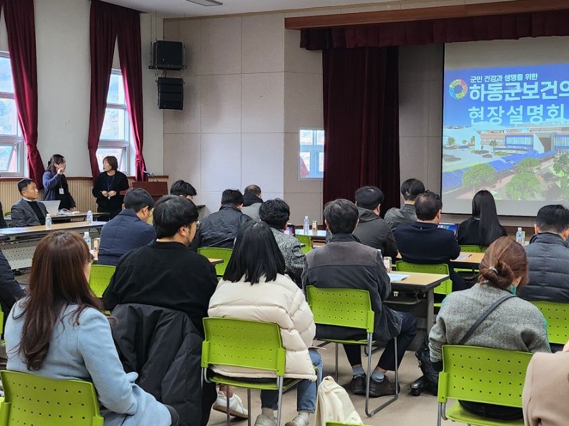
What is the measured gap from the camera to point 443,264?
5703 mm

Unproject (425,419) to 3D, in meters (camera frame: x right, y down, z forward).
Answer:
(0.84, 1.22, 4.67)

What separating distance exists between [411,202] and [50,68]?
244 inches

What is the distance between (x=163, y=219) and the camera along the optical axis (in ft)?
12.6

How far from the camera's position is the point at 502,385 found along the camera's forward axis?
10.7 feet

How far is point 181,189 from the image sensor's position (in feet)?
21.1

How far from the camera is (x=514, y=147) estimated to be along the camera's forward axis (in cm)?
1125

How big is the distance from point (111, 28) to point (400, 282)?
8.24 meters

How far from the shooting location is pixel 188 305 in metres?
3.86

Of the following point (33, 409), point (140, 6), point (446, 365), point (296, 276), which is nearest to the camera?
point (33, 409)

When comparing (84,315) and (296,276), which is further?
(296,276)

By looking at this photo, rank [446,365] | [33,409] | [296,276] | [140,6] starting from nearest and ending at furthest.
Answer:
[33,409]
[446,365]
[296,276]
[140,6]

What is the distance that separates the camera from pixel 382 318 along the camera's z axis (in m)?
4.73

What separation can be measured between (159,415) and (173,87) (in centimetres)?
1010

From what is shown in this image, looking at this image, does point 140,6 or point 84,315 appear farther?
point 140,6

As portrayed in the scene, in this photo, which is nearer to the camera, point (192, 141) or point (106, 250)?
point (106, 250)

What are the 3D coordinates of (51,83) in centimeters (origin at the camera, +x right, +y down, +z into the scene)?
(-320, -178, 1105)

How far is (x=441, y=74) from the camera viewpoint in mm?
12474

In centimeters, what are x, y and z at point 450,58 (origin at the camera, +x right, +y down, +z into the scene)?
(247, -229, 1167)

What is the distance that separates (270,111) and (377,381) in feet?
24.6

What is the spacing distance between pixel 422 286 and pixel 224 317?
5.38 feet

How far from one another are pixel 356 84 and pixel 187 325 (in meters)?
9.03

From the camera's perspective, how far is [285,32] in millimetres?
12187
